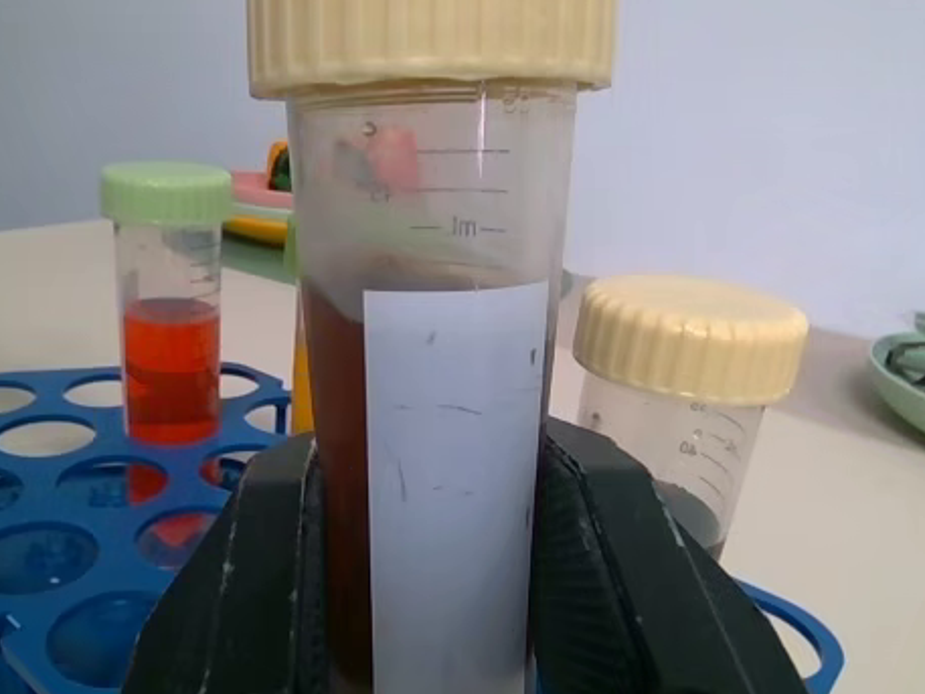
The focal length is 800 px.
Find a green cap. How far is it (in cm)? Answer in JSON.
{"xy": [156, 193], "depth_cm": 19.9}
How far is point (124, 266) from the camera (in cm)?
21.1
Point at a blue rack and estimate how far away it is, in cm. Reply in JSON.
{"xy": [13, 575], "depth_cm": 17.2}
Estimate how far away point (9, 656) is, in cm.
14.6
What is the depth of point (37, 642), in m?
0.146
